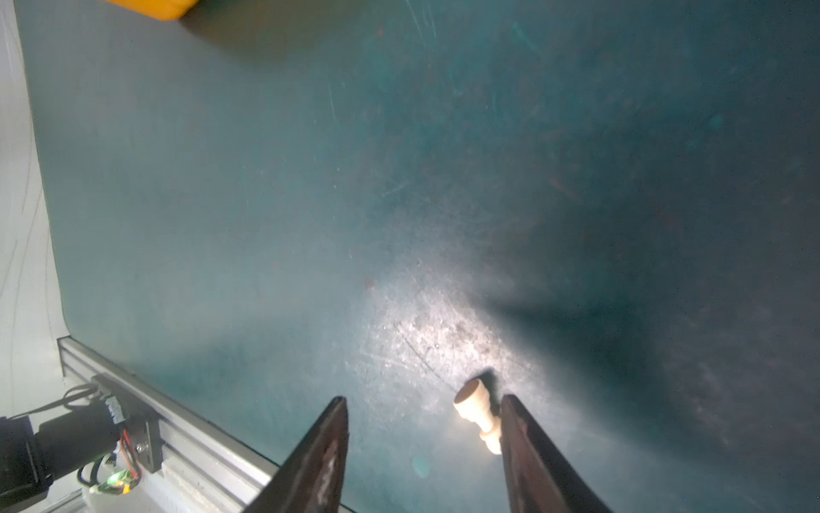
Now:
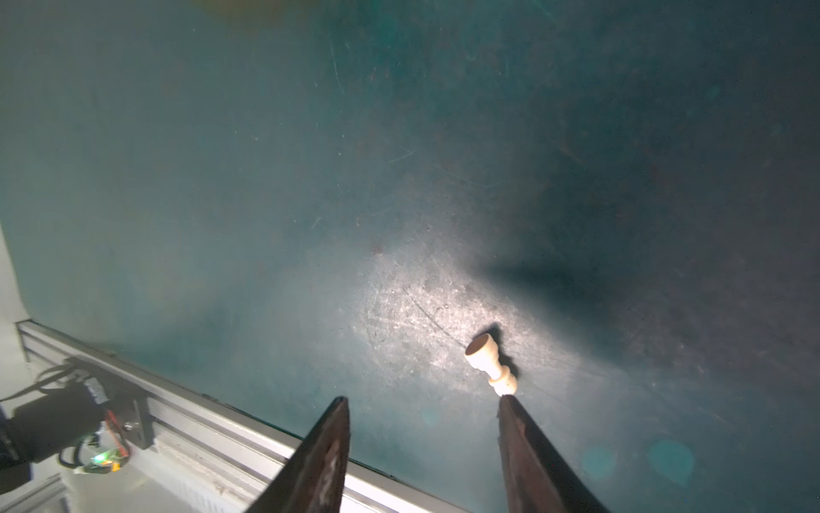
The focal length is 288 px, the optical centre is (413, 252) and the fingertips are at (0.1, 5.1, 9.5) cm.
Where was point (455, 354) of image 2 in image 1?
[446, 399]
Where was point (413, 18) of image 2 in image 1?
[402, 56]
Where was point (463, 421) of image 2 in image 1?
[455, 474]
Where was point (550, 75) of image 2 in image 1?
[538, 108]
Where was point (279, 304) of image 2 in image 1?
[278, 335]
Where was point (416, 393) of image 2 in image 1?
[407, 439]
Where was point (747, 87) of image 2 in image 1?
[753, 116]
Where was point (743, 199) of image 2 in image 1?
[760, 240]
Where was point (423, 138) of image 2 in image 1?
[413, 171]
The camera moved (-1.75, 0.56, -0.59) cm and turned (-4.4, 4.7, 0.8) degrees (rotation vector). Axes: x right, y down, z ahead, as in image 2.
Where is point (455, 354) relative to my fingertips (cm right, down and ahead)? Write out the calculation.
Match in image 1: (446, 399)
Lens distortion: small
With the camera's turn undone = (446, 399) rotated by (4.4, -4.7, -0.8) degrees = (423, 371)
Parallax in x = 423 − 455 = -32 px
Pixels from centre = 423 − 413 = 10 px
Depth = (focal length × move right − pixels from centre × move ahead) ÷ parallax = (288 × (-1.75) − 10 × (-0.59)) ÷ (-32) = (-504 − (-5.9)) ÷ (-32) = -498.1 ÷ (-32) = 15.6 cm
Right of the camera ≈ 2.3 cm
Down from the camera ≈ 5.2 cm
From the fingertips = (right, down, depth) − fingertips = (2.3, 5.2, 15.6) − (0.1, 5.1, 9.5) = (2.2, 0.1, 6.1) cm
If I closed now, would that point be between the fingertips? no
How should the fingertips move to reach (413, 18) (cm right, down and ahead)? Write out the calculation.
Match in image 1: (402, 56)
Lens distortion: small
With the camera's turn undone = (402, 56) rotated by (4.4, -4.7, -0.8) degrees = (374, 21)
Parallax in x = 374 − 413 = -39 px
Pixels from centre = 374 − 413 = -39 px
Depth = (focal length × move right − pixels from centre × move ahead) ÷ parallax = (288 × (-1.75) − (-39) × (-0.59)) ÷ (-39) = (-504 − 23.01) ÷ (-39) = -527.01 ÷ (-39) = 13.5 cm
Right of the camera ≈ 0.0 cm
Down from the camera ≈ -10.3 cm
From the fingertips = (right, down, depth) − fingertips = (0.0, -10.3, 13.5) − (0.1, 5.1, 9.5) = (-0.1, -15.4, 4.0) cm
If I closed now, would that point be between the fingertips? no
